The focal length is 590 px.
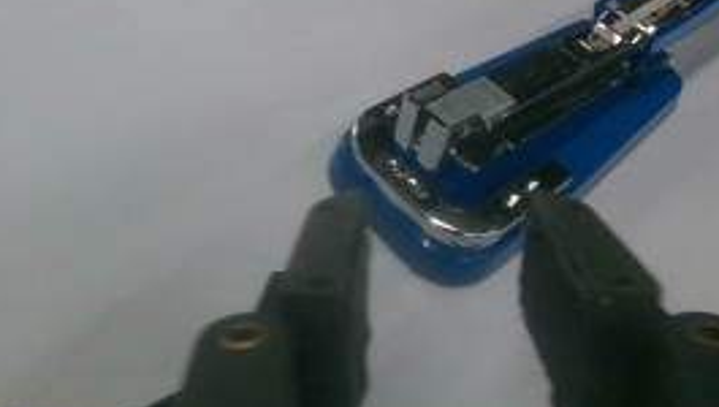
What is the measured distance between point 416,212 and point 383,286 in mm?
21

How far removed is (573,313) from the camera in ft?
0.250

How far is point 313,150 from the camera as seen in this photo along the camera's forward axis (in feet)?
0.596

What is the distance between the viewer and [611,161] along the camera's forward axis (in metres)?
0.186

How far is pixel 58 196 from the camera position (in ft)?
0.527

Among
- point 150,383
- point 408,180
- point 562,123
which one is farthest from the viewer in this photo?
point 562,123

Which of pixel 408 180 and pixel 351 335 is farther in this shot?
pixel 408 180

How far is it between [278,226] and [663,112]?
0.142 metres

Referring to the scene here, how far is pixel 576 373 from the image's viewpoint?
0.247 ft

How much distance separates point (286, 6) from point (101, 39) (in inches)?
2.60

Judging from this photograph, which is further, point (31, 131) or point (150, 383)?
point (31, 131)

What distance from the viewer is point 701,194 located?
0.627ft

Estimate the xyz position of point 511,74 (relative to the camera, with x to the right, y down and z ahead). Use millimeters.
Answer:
(44, -37, 168)

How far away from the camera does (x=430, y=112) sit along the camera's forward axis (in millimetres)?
146

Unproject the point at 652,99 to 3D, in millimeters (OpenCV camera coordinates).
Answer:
(104, -37, 203)

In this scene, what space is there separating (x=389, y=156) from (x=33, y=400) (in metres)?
0.100

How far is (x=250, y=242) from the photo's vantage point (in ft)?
0.522

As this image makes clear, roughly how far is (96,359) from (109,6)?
0.436ft

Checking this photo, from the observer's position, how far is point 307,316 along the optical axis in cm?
7.6

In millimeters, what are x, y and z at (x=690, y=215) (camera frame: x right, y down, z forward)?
(107, 4, 184)

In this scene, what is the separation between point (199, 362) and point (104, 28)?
17.2cm

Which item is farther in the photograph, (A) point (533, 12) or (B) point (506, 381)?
(A) point (533, 12)

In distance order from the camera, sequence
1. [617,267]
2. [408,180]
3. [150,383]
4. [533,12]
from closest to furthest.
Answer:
1. [617,267]
2. [150,383]
3. [408,180]
4. [533,12]
